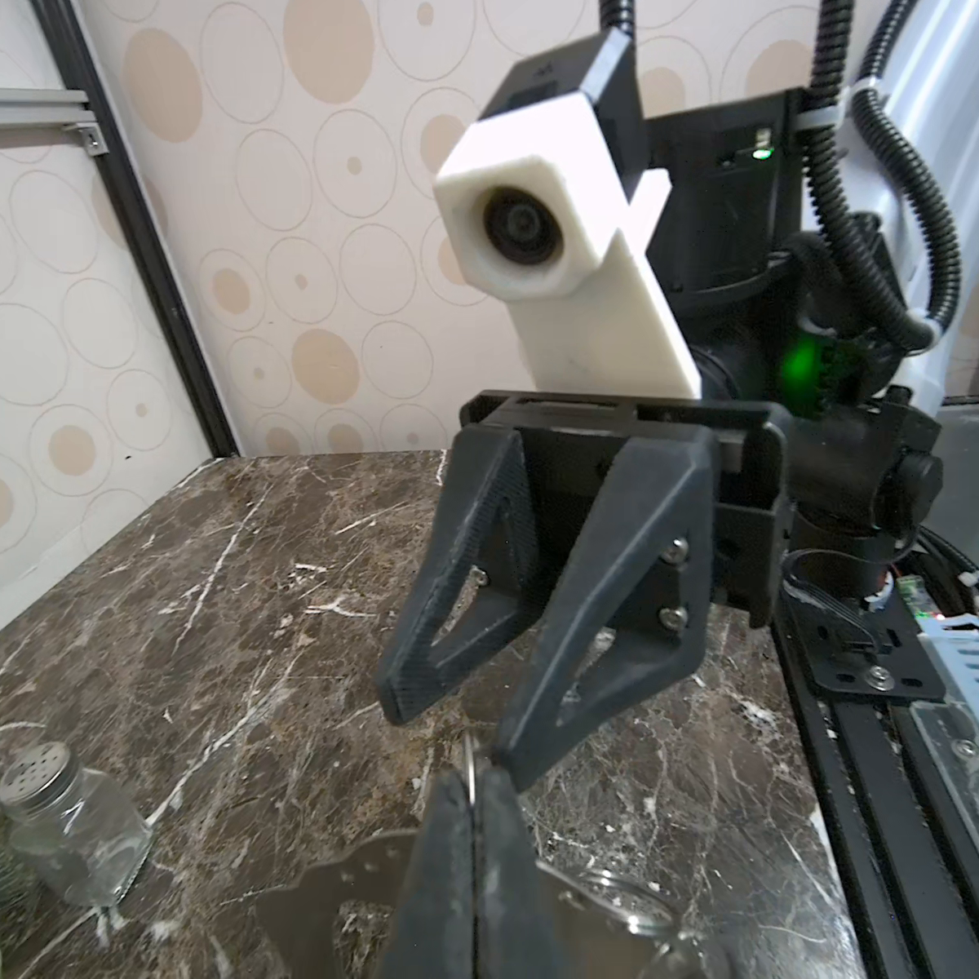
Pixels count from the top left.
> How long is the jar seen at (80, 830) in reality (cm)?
~9.2 cm
